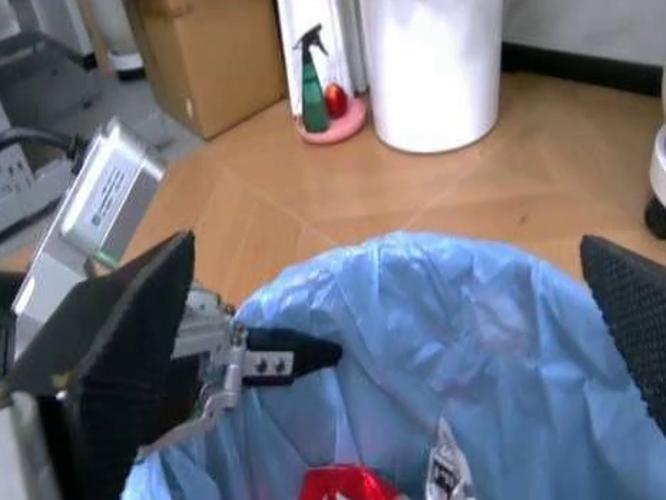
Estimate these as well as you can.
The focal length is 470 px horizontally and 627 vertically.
further back: the spot at (56,45) or the spot at (628,10):
the spot at (56,45)
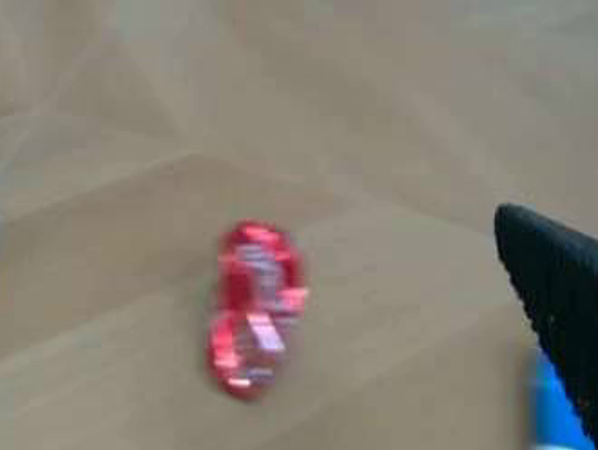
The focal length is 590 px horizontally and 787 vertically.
further back: the spot at (229,307) or the spot at (196,4):
the spot at (196,4)
